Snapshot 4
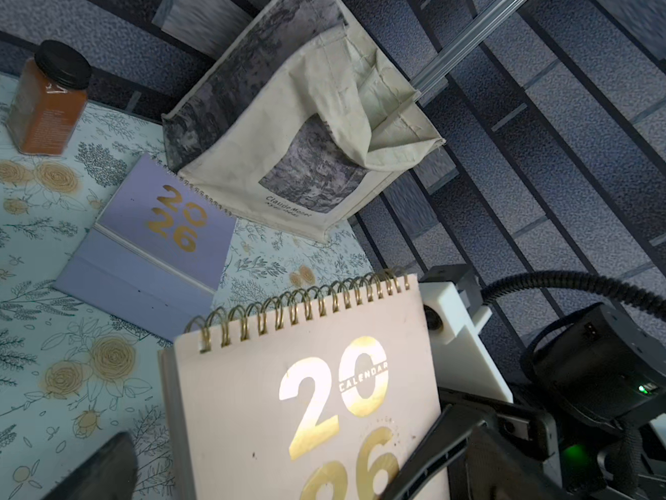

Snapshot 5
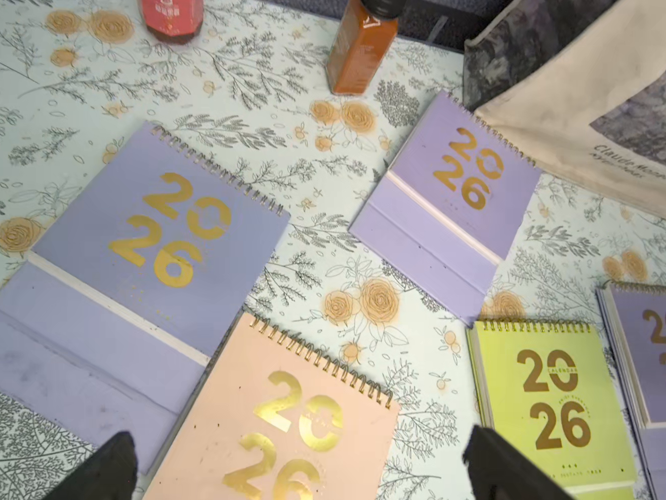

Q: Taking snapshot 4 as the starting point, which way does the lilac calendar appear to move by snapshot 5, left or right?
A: right
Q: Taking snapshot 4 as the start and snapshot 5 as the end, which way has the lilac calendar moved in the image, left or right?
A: right
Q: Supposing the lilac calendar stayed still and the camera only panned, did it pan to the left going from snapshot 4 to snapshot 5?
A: yes
